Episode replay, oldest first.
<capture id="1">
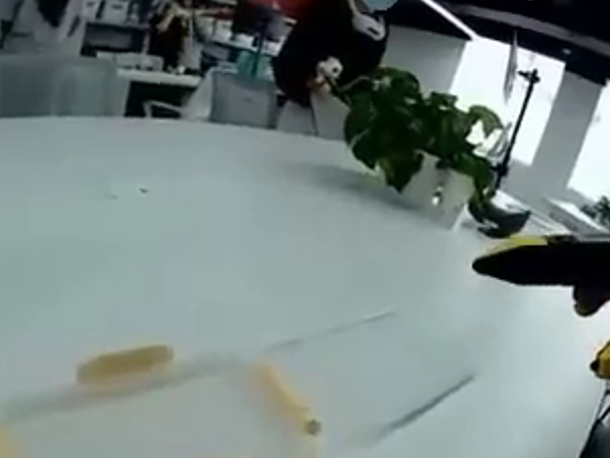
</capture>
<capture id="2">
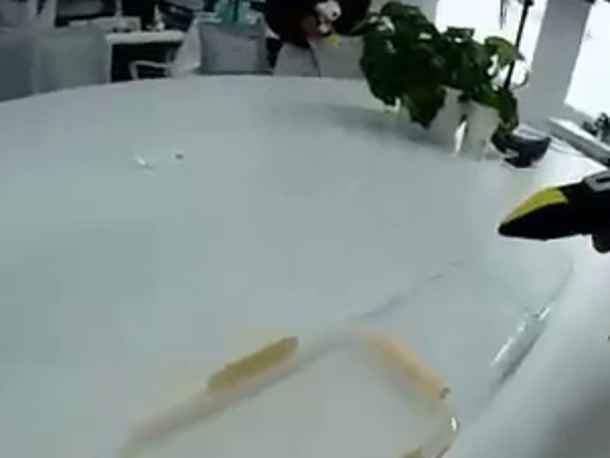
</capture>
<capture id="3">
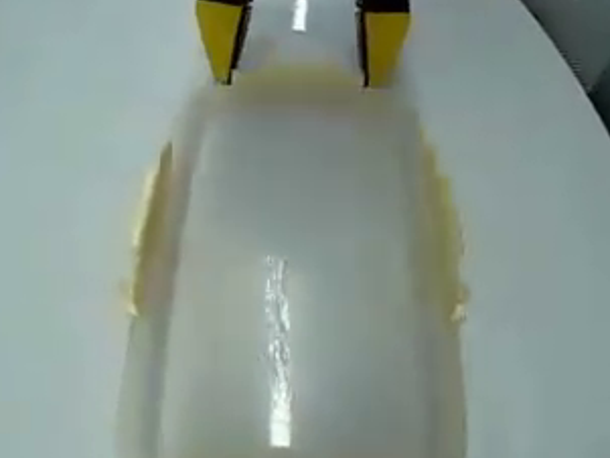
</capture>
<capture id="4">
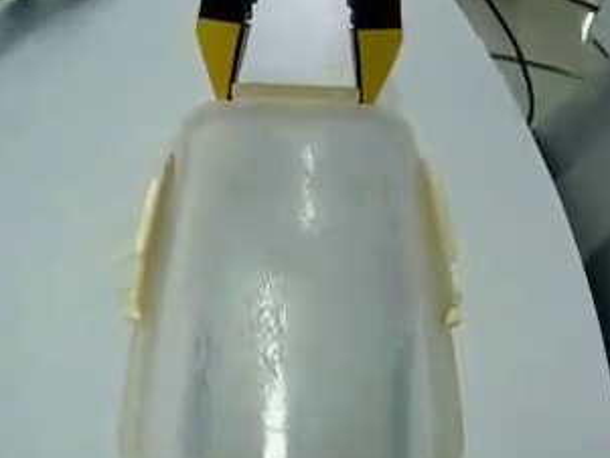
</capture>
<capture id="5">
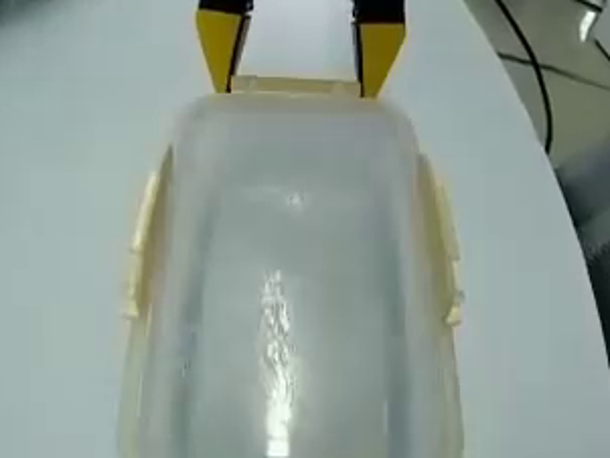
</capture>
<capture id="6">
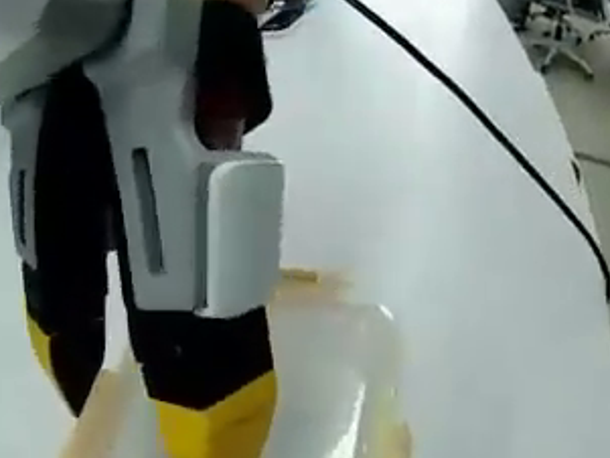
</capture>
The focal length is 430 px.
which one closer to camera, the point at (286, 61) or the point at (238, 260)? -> The point at (238, 260) is closer.
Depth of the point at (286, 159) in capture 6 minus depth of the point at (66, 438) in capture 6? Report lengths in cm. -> 16.6 centimetres, approximately.
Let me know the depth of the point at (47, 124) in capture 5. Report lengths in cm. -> The camera is 30.2 centimetres from the point at (47, 124) in capture 5.
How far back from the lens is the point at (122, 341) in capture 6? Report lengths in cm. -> The camera is 25.0 centimetres from the point at (122, 341) in capture 6.
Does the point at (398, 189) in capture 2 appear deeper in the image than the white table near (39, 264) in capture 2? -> Yes.
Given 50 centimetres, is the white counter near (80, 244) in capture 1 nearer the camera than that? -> Yes.
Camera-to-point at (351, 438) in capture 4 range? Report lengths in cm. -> Estimated at 16.6 centimetres.
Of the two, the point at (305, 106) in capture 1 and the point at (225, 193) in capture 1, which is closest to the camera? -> The point at (225, 193) in capture 1 is closer.
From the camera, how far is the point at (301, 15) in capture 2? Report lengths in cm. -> 149.5 centimetres or so.
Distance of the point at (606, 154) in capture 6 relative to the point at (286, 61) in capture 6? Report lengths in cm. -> Somewhere around 190.4 centimetres.
